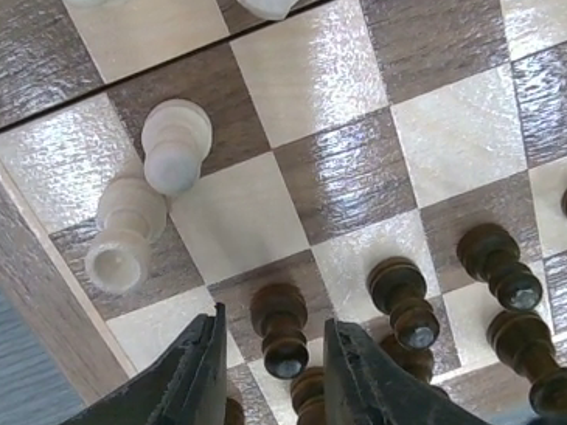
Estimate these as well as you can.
As far as I can tell, the surface at (396, 166) is 157 mm from the camera.
As far as I can tell, the surface at (500, 405) is 198 mm from the camera.
As far as I can tell, the surface at (350, 258) is 167 mm from the camera.
As far as I can tell, the surface at (370, 79) is 147 mm from the camera.
As far as I can tell, the surface at (123, 394) is 92 mm from the camera.
